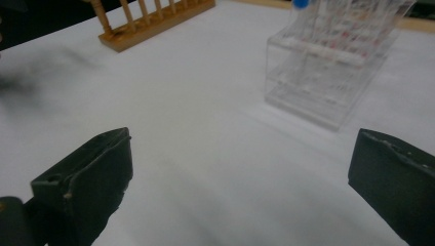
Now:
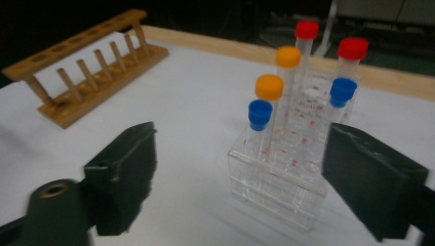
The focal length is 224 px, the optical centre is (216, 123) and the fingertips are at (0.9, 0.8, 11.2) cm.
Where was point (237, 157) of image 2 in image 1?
[277, 43]
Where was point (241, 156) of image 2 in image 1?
[282, 41]
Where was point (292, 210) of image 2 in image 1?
[326, 109]
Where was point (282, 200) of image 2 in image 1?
[318, 94]
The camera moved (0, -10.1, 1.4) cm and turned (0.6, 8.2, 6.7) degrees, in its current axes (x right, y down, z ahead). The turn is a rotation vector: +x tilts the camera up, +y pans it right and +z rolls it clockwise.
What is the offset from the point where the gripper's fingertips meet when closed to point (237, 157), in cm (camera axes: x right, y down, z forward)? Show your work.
Same point in image 1: (277, 43)
Lens distortion: small
With the camera's turn undone = (277, 43) rotated by (-0.6, -8.2, -6.7) degrees = (234, 43)
Shift in y = 43 - 157 = -114 px
Pixels from centre = 43 - 123 = -80 px
Depth = (focal length · move down - pixels from centre · move ahead) / shift = (224 · (-10.1) - (-80) · 1.4) / (-114) = (-2262.4 - (-112)) / (-114) = -2150.4 / (-114) = 18.9 cm
Right of the camera = (x - centre x) · depth / focal length = (237 - 216) · 18.9 / 224 = 1.8 cm
Down from the camera = (y - centre y) · depth / focal length = (157 - 123) · 18.9 / 224 = 2.9 cm
From the fingertips = (right, down, depth) - fingertips = (1.8, 2.9, 18.9) - (0.9, 0.8, 11.2) = (0.9, 2.1, 7.7) cm
Between the fingers? no
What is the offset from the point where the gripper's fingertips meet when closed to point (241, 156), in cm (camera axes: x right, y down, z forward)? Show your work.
Same point in image 1: (282, 41)
Lens distortion: small
With the camera's turn undone = (282, 41) rotated by (-0.6, -8.2, -6.7) degrees = (239, 41)
Shift in y = 41 - 156 = -115 px
Pixels from centre = 41 - 123 = -82 px
Depth = (focal length · move down - pixels from centre · move ahead) / shift = (224 · (-10.1) - (-82) · 1.4) / (-115) = (-2262.4 - (-114.8)) / (-115) = -2147.6 / (-115) = 18.7 cm
Right of the camera = (x - centre x) · depth / focal length = (241 - 216) · 18.7 / 224 = 2.1 cm
Down from the camera = (y - centre y) · depth / focal length = (156 - 123) · 18.7 / 224 = 2.8 cm
From the fingertips = (right, down, depth) - fingertips = (2.1, 2.8, 18.7) - (0.9, 0.8, 11.2) = (1.2, 2.0, 7.5) cm
Between the fingers? no
